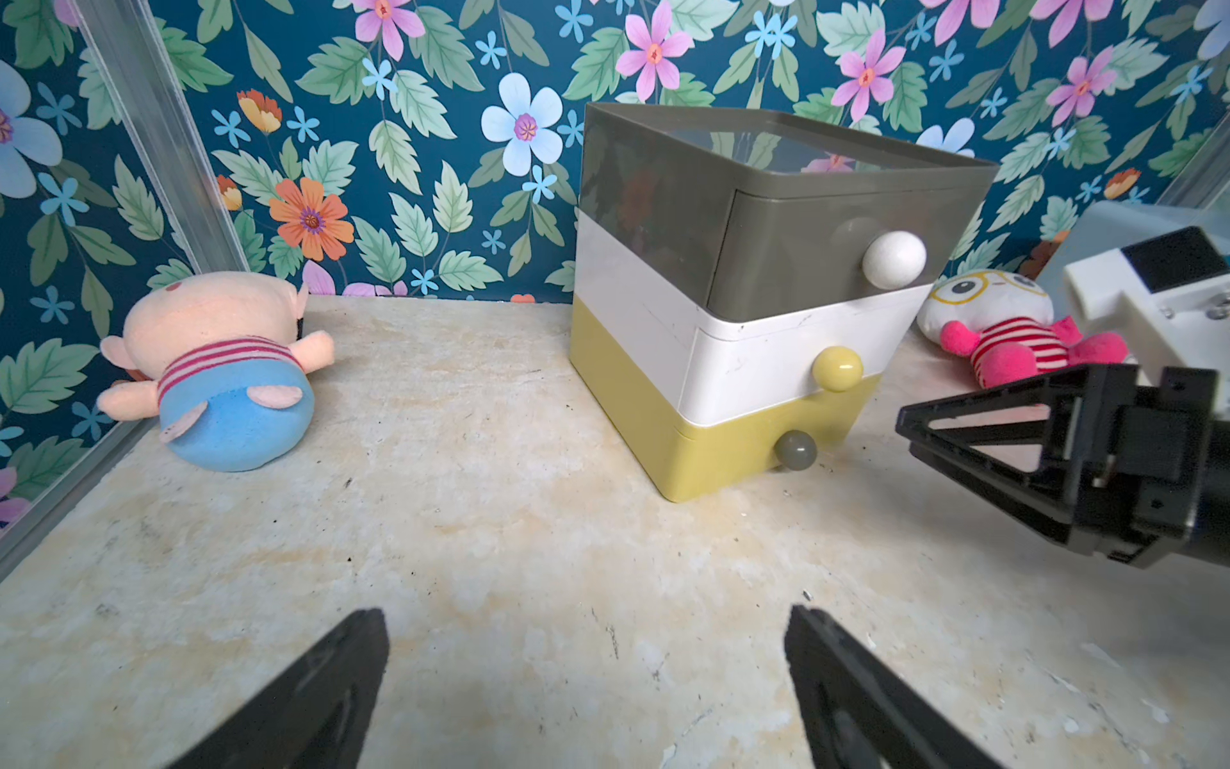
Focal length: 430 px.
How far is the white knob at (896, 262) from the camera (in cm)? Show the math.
Real span ≈ 2.9 cm
Edge pixels: (874, 240), (914, 280)
Span in pixels = sqrt((914 - 874)^2 + (280 - 240)^2) = 57 px
Depth = focal length * real span / span in pixels = 430 * 2.9 / 57 = 21.9 cm
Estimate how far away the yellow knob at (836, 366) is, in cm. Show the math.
Real span ≈ 2.8 cm
Edge pixels: (827, 348), (848, 389)
Span in pixels = sqrt((848 - 827)^2 + (389 - 348)^2) = 46 px
Depth = focal length * real span / span in pixels = 430 * 2.8 / 46 = 26.2 cm
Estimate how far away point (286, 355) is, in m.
0.323
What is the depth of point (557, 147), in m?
0.482
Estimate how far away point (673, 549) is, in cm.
29.3
